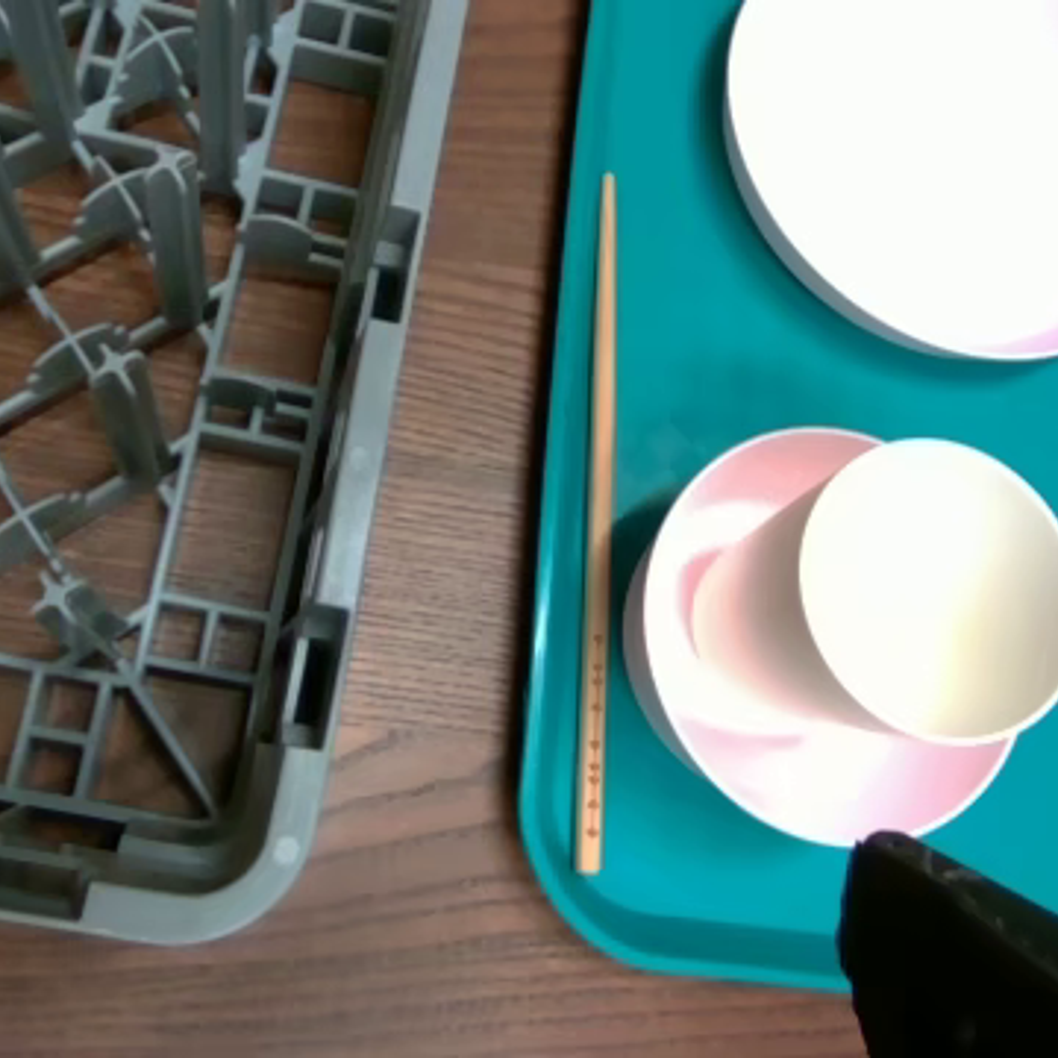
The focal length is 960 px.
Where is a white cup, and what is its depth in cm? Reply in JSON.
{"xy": [889, 618], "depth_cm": 23.0}
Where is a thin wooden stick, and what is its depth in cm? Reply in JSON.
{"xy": [606, 236], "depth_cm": 33.5}
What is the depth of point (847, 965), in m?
0.096
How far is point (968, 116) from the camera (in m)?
0.375
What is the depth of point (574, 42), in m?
0.361
